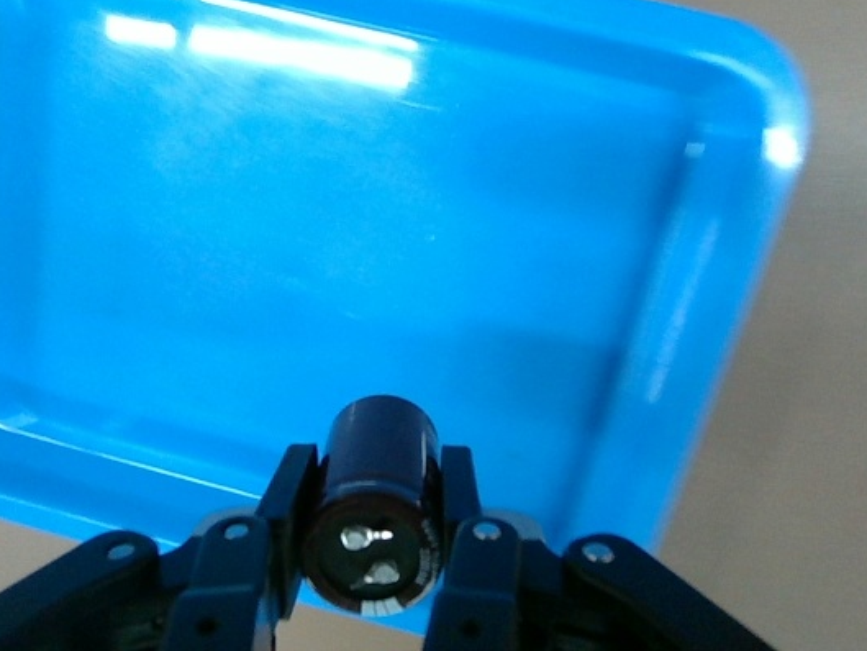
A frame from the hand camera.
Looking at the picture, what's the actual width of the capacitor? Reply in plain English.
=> The capacitor: about 0.024 meters.
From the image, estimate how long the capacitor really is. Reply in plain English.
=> 0.049 meters end to end.
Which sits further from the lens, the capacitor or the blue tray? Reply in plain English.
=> The blue tray, by depth.
